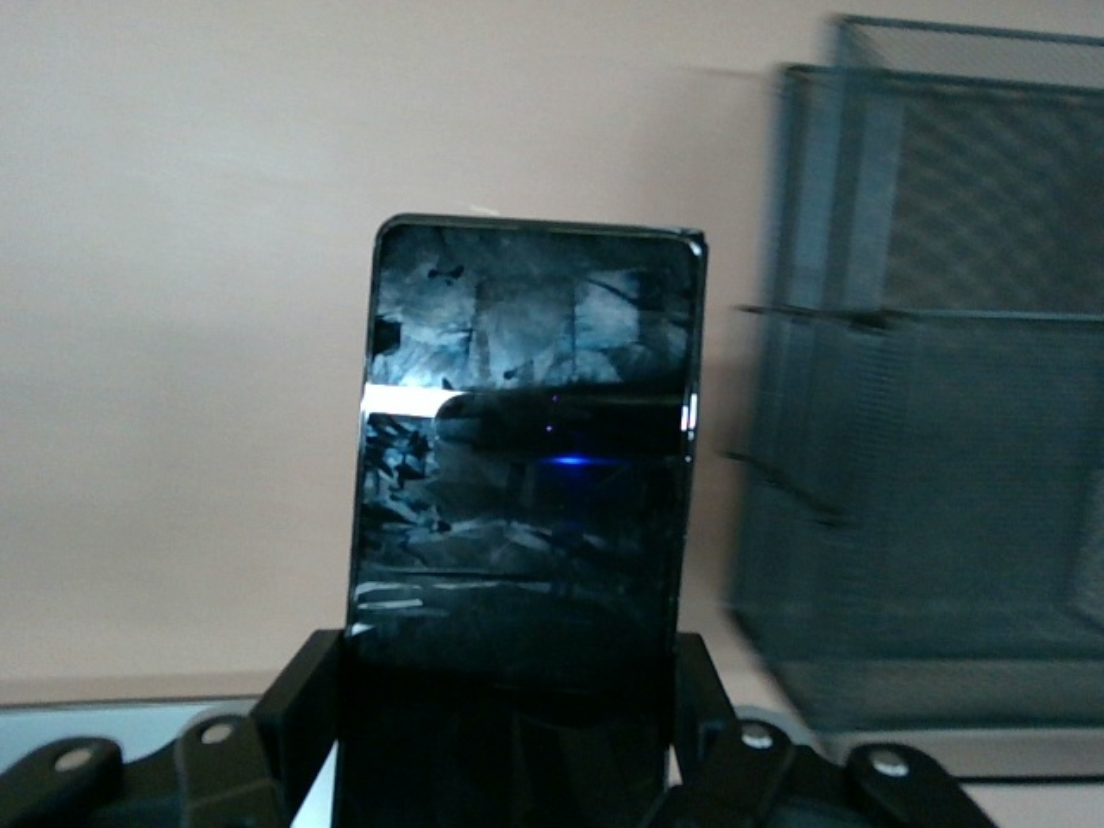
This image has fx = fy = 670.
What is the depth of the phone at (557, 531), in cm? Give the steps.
True span ~ 6.9 cm
Edges: (354, 518), (684, 540)
Apparent span = sqrt((684 - 354)**2 + (540 - 518)**2) = 331 px
Distance from the camera = focal length * true span / apparent span = 670 * 6.9 / 331 = 14.0 cm
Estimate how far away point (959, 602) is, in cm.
43.5
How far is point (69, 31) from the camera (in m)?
0.341
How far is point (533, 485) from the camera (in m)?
0.139
